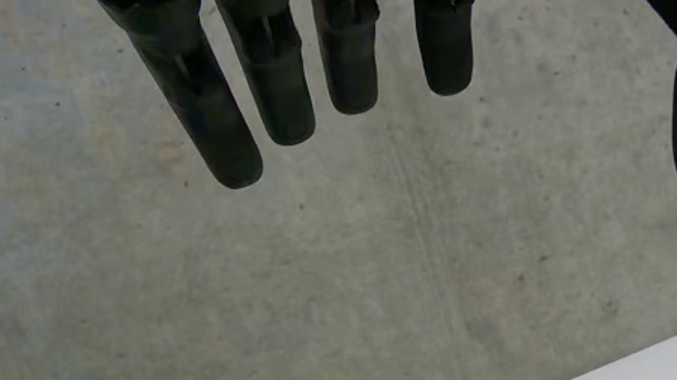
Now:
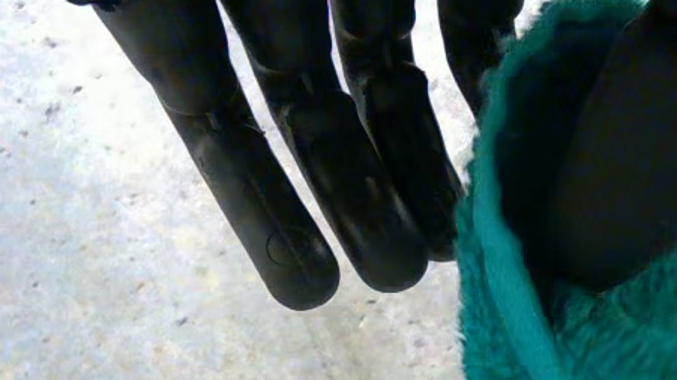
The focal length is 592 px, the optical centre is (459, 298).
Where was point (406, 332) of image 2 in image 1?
[475, 109]
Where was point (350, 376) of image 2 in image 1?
[413, 143]
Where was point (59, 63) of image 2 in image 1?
out of view
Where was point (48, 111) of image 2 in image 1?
out of view
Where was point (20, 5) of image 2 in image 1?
out of view
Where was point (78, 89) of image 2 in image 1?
out of view
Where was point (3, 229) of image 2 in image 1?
out of view
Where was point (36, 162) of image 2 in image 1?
out of view
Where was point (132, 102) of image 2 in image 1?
out of view
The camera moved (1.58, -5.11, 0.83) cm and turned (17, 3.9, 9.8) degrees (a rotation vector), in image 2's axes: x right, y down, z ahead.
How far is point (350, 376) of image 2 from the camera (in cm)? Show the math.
Same point in image 1: (413, 143)
Lens distortion: small
Without the rotation = (413, 143) rotated by (-17, -3.9, -9.8) degrees = (364, 334)
Parallax in y = 334 - 376 = -42 px
Pixels from centre = 334 - 298 = 36 px
Depth = (focal length × move down - pixels from centre × move ahead) / parallax = (592 × (-5.11) - 36 × 0.83) / (-42) = (-3025.12 - 29.88) / (-42) = -3055 / (-42) = 72.7 cm
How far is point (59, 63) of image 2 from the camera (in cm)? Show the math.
Same point in image 1: out of view, so can't triangulate
Depth ≈ 68.7 cm
